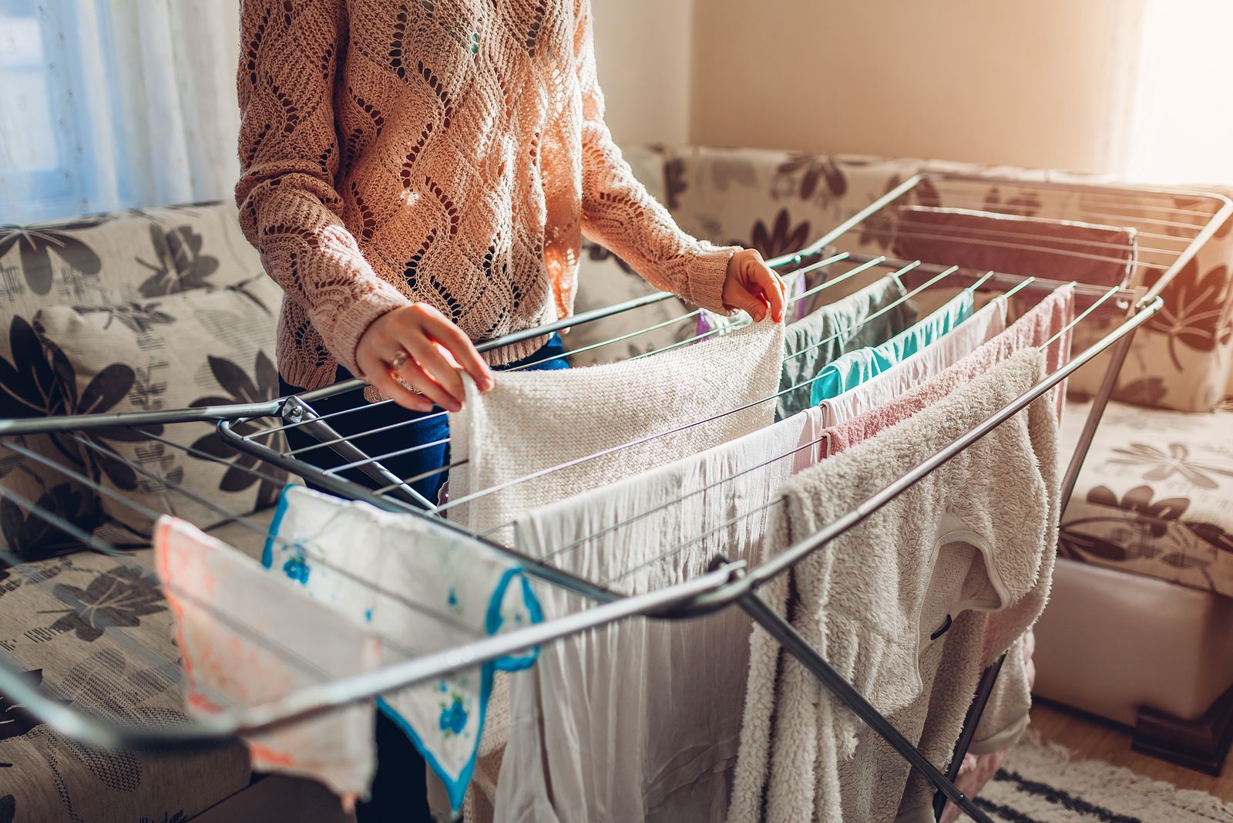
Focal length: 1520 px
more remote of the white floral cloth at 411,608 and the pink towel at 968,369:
The pink towel
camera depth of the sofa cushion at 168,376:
2.71 m
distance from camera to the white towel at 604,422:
1.75 m
